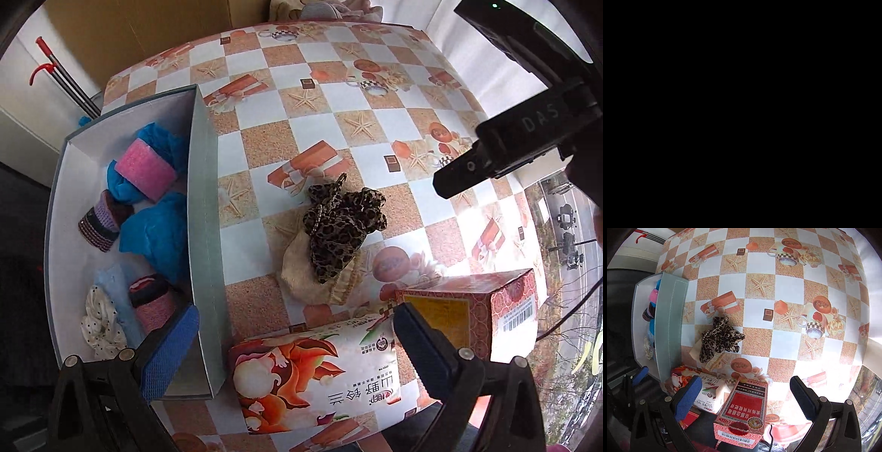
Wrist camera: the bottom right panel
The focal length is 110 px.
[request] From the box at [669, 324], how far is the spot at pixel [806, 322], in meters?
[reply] 0.327m
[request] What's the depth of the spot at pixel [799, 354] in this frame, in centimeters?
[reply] 22.2cm
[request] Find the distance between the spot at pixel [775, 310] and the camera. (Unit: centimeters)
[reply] 21.5cm
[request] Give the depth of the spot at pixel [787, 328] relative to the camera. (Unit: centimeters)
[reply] 21.8cm
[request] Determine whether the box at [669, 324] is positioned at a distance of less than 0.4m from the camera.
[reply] yes
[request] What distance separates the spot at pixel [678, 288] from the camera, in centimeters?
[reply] 21.2cm
